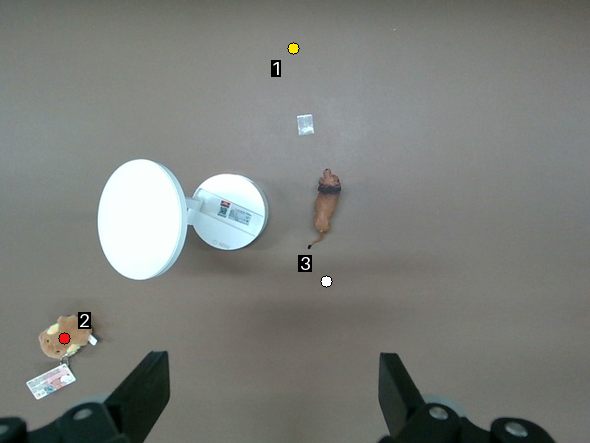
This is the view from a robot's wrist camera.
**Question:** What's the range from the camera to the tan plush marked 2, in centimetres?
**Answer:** 58.7

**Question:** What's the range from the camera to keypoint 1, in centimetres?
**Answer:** 54.5

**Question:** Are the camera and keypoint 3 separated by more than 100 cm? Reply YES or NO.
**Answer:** NO

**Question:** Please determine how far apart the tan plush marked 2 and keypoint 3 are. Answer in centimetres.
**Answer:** 44.6

